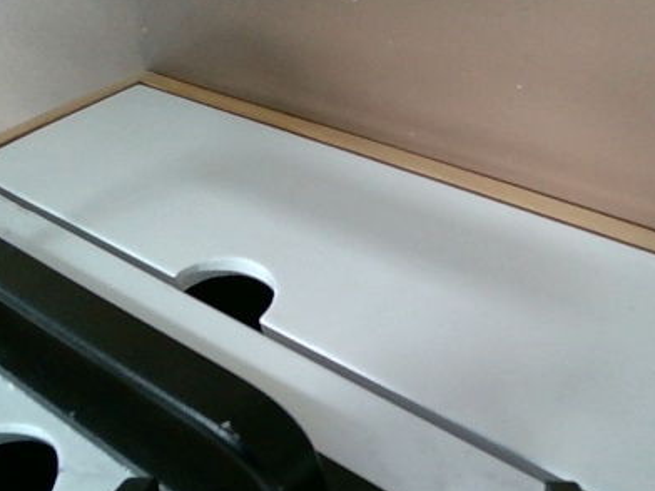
(1) i need the depth for the spot at x=161, y=84
Answer in m.
Solution: 0.348 metres
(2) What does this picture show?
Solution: It shows a close view of a white panel with a rounded cutout at its edge, bordered by wood-coloured trim, with a black part of something in the lower left.
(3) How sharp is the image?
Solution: The image is somewhat soft and grainy, with little fine detail.
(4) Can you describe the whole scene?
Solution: A large flat white surface runs diagonally across the view, with a narrow gap separating it from a white strip in front and a rounded dark opening along that gap. Light wood-coloured trim runs along the back and left edges, below plain grey and brownish surfaces. A thick black shape with a rounded corner fills much of the lower left, near another dark opening in a white surface.
